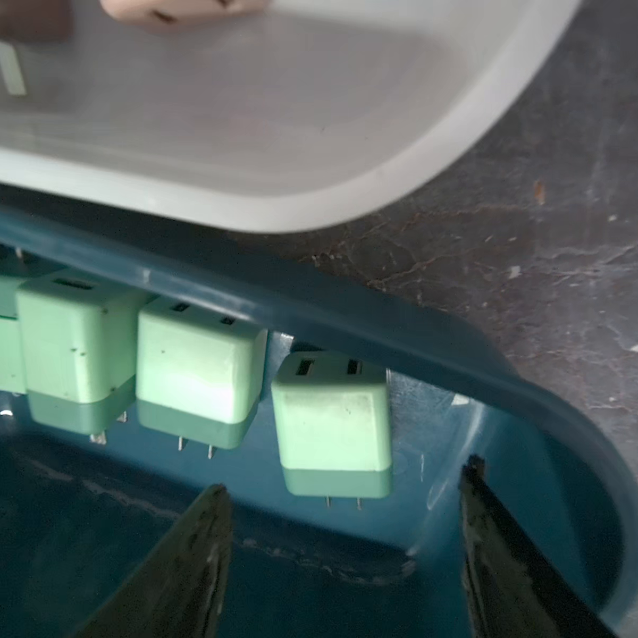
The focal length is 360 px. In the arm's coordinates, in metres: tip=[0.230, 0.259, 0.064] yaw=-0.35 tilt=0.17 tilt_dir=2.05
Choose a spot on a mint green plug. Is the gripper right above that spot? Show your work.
Mint green plug: at (332, 404)
Spot straight below the gripper: (354, 436)
Gap right in the image ≈ -0.009 m
Gap up in the image ≈ 0.012 m
Image right, in the arm's axes = (cos(yaw), sin(yaw)) = (cos(-0.35), sin(-0.35)) = (0.939, -0.343)
Image up, in the arm's axes = (-sin(yaw), cos(yaw)) = (0.343, 0.939)
Move = gap right × image right + gap up × image up = -0.009 × (0.939, -0.343) + 0.012 × (0.343, 0.939) = (-0.004, 0.014) m
Goal = tip + move = (0.230, 0.259) + (-0.004, 0.014) = (0.226, 0.273) m
Distance to move = √((-0.004)² + 0.014²) = 0.015 m
Lined up (within 0.02 m)? 0.015 < 0.02, so yes
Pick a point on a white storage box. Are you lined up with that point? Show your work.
White storage box: at (225, 94)
Spot straight below the gripper: (354, 436)
Gap right in the image ≈ -0.045 m
Gap up in the image ≈ 0.102 m
Image right, in the arm's axes = (cos(yaw), sin(yaw)) = (cos(-0.35), sin(-0.35)) = (0.939, -0.343)
Image up, in the arm's axes = (-sin(yaw), cos(yaw)) = (0.343, 0.939)
Move = gap right × image right + gap up × image up = -0.045 × (0.939, -0.343) + 0.102 × (0.343, 0.939) = (-0.007, 0.111) m
Goal = tip + move = (0.230, 0.259) + (-0.007, 0.111) = (0.223, 0.370) m
Distance to move = √((-0.007)² + 0.111²) = 0.111 m
Lined up (within 0.02 m)? 0.111 ≥ 0.02, so no
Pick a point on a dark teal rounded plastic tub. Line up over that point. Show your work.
Dark teal rounded plastic tub: at (2, 521)
Spot straight below the gripper: (354, 436)
Gap right in the image ≈ -0.151 m
Gap up in the image ≈ -0.052 m
Image right, in the arm's axes = (cos(yaw), sin(yaw)) = (cos(-0.35), sin(-0.35)) = (0.939, -0.343)
Image up, in the arm's axes = (-sin(yaw), cos(yaw)) = (0.343, 0.939)
Move = gap right × image right + gap up × image up = -0.151 × (0.939, -0.343) + (-0.052) × (0.343, 0.939) = (-0.160, 0.003) m
Goal = tip + move = (0.230, 0.259) + (-0.160, 0.003) = (0.070, 0.262) m
Distance to move = √((-0.160)² + 0.003²) = 0.160 m
Lined up before the move (within 0.02 m)? 0.160 ≥ 0.02, so no
